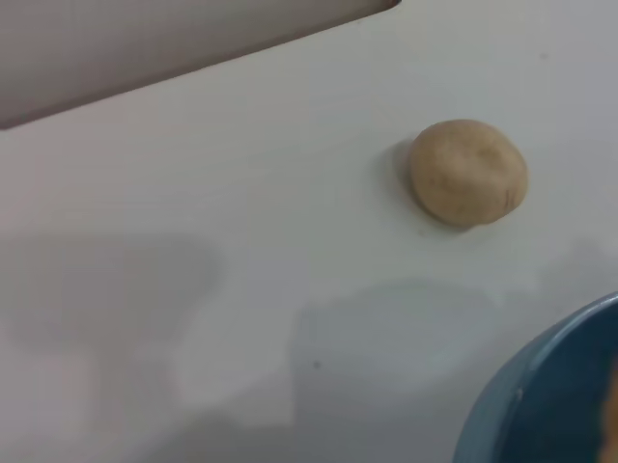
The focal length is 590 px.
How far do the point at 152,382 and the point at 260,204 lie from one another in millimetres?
105

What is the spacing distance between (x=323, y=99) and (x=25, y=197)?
0.173m

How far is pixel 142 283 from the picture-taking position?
0.893 ft

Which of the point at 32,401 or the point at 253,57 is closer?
the point at 32,401

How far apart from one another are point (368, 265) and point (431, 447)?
0.302 ft

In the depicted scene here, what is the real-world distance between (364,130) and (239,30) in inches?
4.03

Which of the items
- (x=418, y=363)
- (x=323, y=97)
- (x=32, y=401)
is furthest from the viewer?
(x=323, y=97)

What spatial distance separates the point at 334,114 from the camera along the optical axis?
0.349 m

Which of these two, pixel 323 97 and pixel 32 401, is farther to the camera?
pixel 323 97

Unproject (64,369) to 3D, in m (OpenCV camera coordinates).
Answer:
(-0.099, 0.057, 0.247)

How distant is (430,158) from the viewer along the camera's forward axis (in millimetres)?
310

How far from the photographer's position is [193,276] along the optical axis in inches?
11.02

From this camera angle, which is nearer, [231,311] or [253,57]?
[231,311]

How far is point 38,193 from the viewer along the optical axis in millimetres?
280

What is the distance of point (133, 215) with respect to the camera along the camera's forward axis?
0.287 meters

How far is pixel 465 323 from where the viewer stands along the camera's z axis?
306mm

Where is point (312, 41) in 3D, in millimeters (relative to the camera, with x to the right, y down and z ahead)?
(6, -121, 373)

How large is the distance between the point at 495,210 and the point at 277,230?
0.373 feet

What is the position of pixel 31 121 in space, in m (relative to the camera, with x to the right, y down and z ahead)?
(-0.137, -0.057, 0.299)

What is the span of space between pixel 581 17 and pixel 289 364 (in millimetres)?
367

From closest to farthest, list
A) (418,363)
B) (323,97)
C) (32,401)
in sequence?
(32,401), (418,363), (323,97)

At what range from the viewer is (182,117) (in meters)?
0.321

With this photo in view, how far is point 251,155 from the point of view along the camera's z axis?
12.63 inches
